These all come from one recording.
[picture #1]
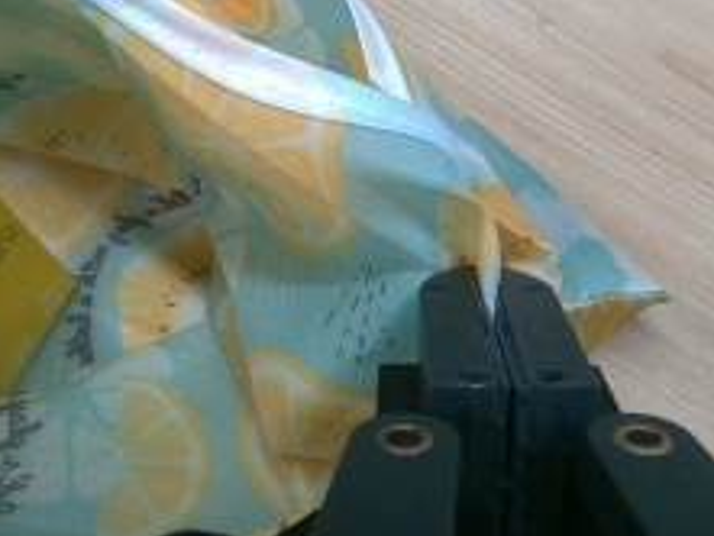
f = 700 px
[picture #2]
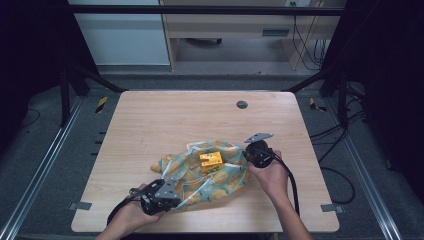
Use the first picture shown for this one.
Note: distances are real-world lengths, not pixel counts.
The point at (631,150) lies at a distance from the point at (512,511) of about 12.7 cm.
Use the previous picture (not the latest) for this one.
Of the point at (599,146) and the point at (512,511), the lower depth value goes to the point at (512,511).
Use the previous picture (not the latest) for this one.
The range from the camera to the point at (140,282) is 16.5 cm.
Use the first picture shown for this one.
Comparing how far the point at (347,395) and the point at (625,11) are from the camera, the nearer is the point at (347,395).
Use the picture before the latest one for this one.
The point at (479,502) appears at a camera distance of 7.9 cm.
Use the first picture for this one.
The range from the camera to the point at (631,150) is 17.9 cm.
